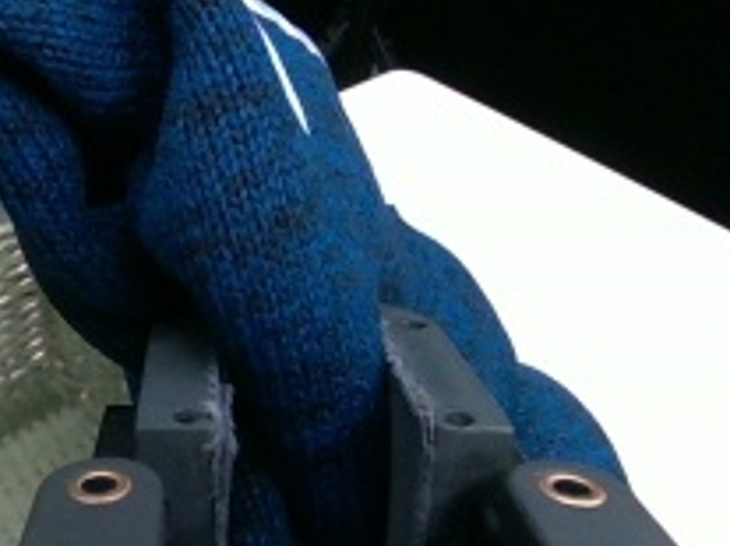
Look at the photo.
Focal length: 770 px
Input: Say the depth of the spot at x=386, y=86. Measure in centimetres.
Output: 80.8 cm
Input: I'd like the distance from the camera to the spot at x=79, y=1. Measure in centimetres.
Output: 8.4 cm
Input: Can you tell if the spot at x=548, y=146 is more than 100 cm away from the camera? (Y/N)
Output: N
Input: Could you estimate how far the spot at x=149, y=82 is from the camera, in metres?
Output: 0.090 m
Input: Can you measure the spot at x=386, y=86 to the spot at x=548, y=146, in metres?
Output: 0.169 m
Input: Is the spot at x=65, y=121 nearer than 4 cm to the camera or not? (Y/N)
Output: N
